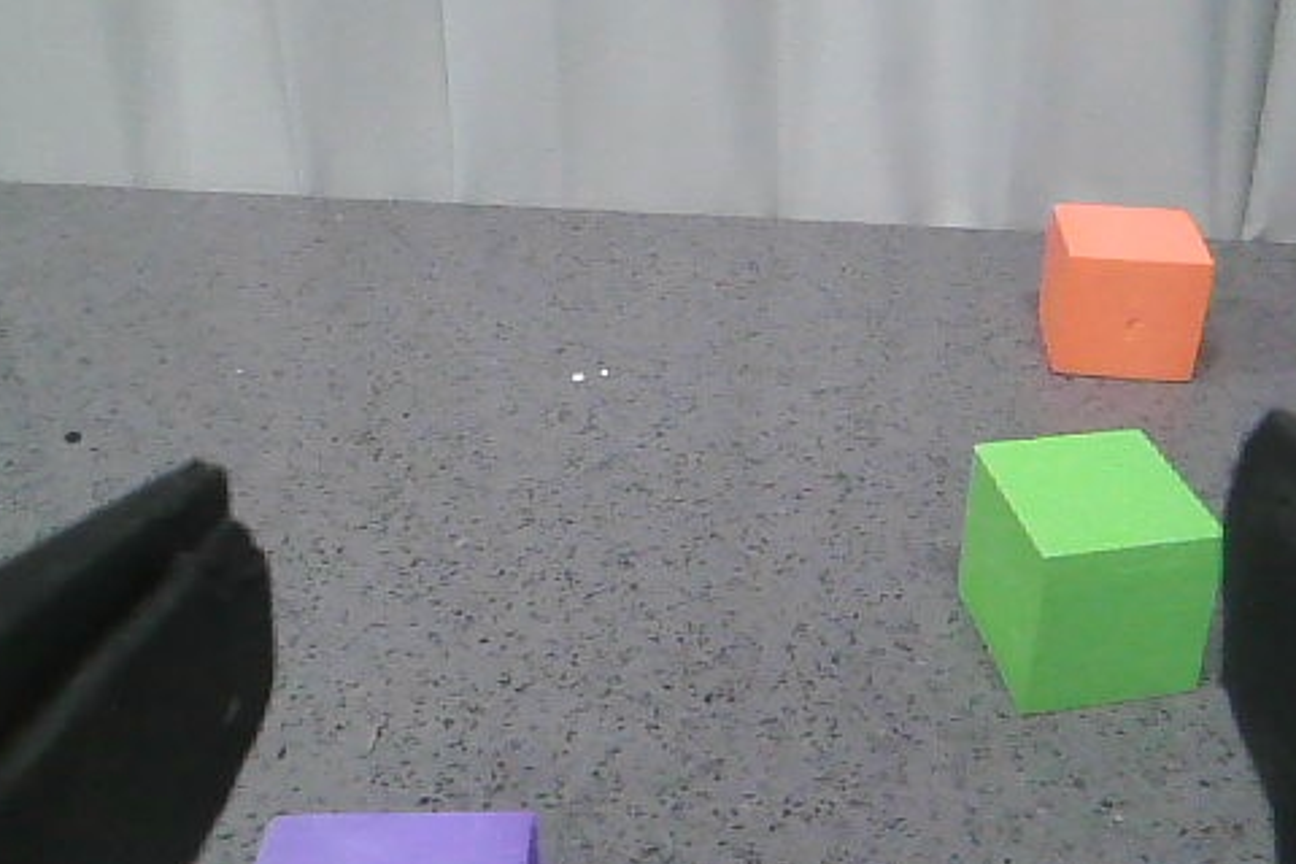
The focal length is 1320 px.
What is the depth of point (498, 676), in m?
0.425
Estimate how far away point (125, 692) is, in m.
0.076
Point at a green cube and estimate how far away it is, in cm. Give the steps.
Position in the image: (1092, 546)
Edge pixels: (1077, 436), (1104, 702)
Size in pixels = sqrt((1104 - 1077)**2 + (702 - 436)**2) = 267 px
Physical size ~ 8.4 cm
Depth = focal length * physical size / size in pixels = 1320 * 8.4 / 267 = 41.5 cm
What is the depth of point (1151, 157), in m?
0.729
